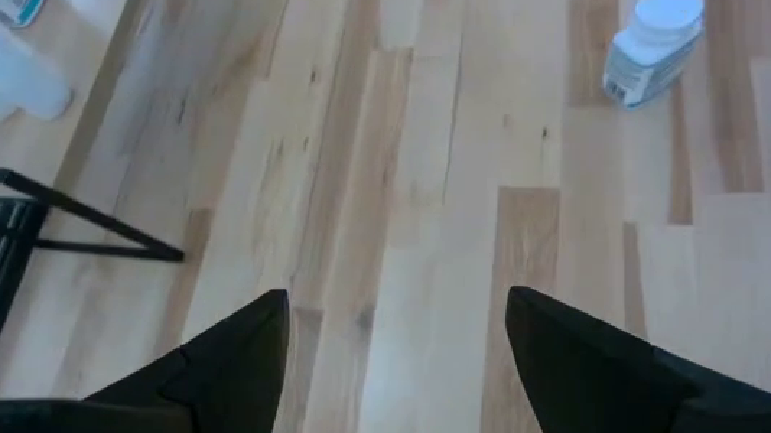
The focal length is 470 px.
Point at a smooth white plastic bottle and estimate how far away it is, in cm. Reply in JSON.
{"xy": [0, 62], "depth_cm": 30.1}
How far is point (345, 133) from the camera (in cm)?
44.1
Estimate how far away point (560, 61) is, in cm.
39.9
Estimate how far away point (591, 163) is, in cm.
36.1
